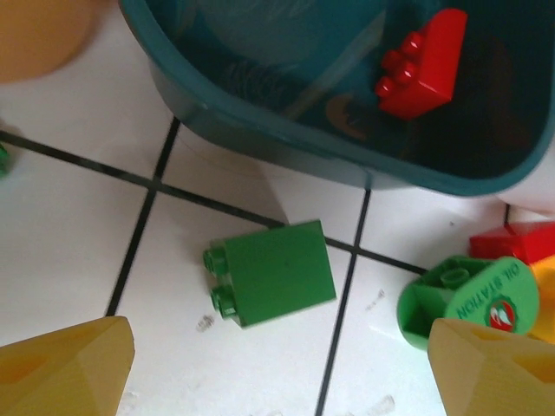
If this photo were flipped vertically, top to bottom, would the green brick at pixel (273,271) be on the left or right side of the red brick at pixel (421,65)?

left

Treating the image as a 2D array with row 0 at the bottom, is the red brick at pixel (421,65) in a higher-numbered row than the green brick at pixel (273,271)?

yes

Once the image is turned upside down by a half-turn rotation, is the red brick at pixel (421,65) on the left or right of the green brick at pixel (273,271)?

left

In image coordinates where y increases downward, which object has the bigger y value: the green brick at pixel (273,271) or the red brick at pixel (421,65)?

the green brick

